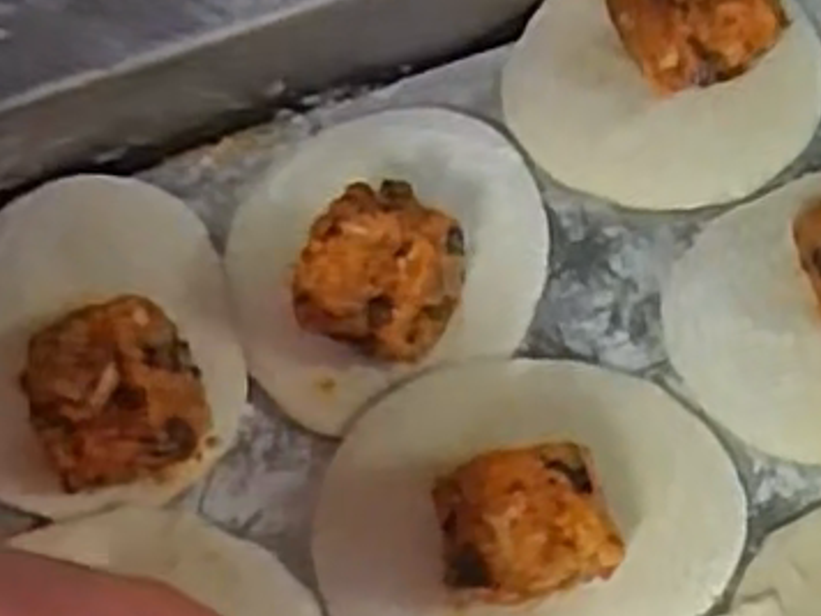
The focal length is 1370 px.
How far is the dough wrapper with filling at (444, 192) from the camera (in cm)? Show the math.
Endpoints: (236, 325), (536, 181)
Physical span ≈ 8.8 cm
Apparent span = √((536 - 236)² + (325 - 181)²) = 333 px
Depth = focal length × physical span / apparent span = 1370 × 8.8 / 333 = 36.2 cm
